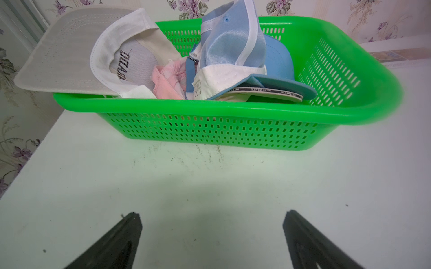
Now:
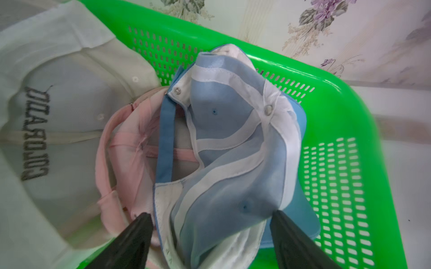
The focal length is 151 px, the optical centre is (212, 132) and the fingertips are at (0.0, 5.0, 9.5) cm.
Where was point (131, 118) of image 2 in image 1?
[170, 64]
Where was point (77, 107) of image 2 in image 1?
[140, 66]
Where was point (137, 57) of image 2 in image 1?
[170, 44]
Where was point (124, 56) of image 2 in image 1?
[164, 42]
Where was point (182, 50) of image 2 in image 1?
[195, 35]
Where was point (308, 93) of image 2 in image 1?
[283, 34]
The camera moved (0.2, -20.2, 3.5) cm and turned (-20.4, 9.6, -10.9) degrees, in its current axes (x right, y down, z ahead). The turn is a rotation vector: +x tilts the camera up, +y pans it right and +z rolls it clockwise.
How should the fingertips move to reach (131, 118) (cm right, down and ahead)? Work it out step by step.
Match in image 1: (170, 64)
Lens distortion: small
With the camera's turn undone = (170, 64) rotated by (20.4, -9.6, 10.9) degrees = (149, -39)
Disparity in y = -39 - 118 = -157 px
Pixels from centre = -39 - 132 = -171 px
Depth = (focal length * move down - pixels from centre * move ahead) / disparity = (151 * (-20.2) - (-171) * 3.5) / (-157) = (-3050.2 - (-598.5)) / (-157) = -2451.7 / (-157) = 15.6 cm
Right of the camera ~ -8.3 cm
Down from the camera ~ -1.3 cm
From the fingertips = (right, down, depth) - fingertips = (-8.3, -1.3, 15.6) - (0.0, 5.0, 9.5) = (-8.3, -6.3, 6.1) cm
If I closed now, would that point be between the fingertips? no
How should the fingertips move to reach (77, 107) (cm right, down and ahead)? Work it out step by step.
Match in image 1: (140, 66)
Lens distortion: small
With the camera's turn undone = (140, 66) rotated by (20.4, -9.6, 10.9) degrees = (103, -52)
Disparity in y = -52 - 107 = -159 px
Pixels from centre = -52 - 132 = -184 px
Depth = (focal length * move down - pixels from centre * move ahead) / disparity = (151 * (-20.2) - (-184) * 3.5) / (-159) = (-3050.2 - (-644)) / (-159) = -2406.2 / (-159) = 15.1 cm
Right of the camera = (x - centre x) * depth / focal length = (77 - 212) * 15.1 / 151 = -13.5 cm
Down from the camera = (y - centre y) * depth / focal length = (107 - 132) * 15.1 / 151 = -2.5 cm
From the fingertips = (right, down, depth) - fingertips = (-13.5, -2.5, 15.1) - (0.0, 5.0, 9.5) = (-13.5, -7.5, 5.6) cm
If I closed now, would that point be between the fingertips? no
